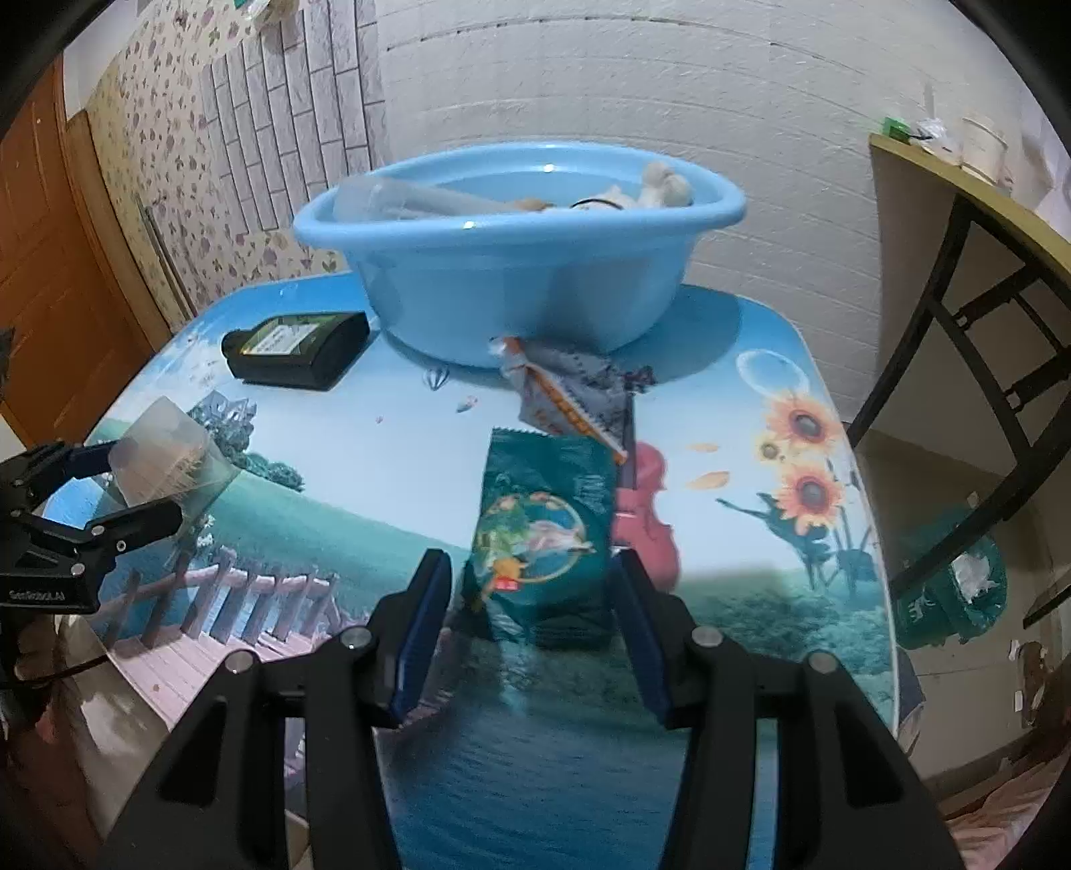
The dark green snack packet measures 4.2 cm across.
